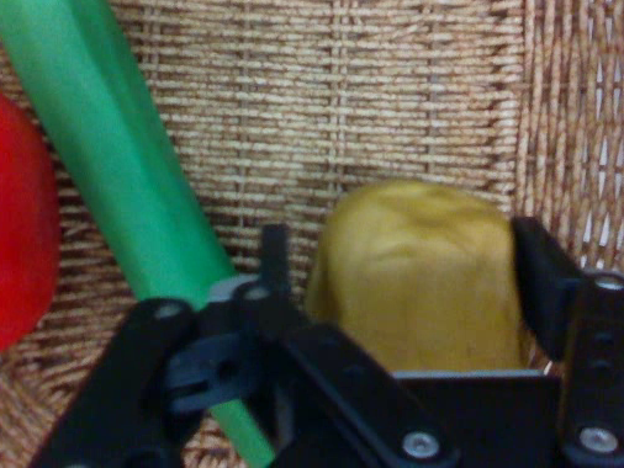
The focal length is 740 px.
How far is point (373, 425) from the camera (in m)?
0.10
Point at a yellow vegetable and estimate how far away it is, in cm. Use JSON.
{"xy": [414, 271], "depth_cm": 17.8}
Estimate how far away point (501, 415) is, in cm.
10.9
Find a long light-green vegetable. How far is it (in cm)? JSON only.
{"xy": [82, 111], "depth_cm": 20.6}
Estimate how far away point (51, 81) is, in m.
0.20
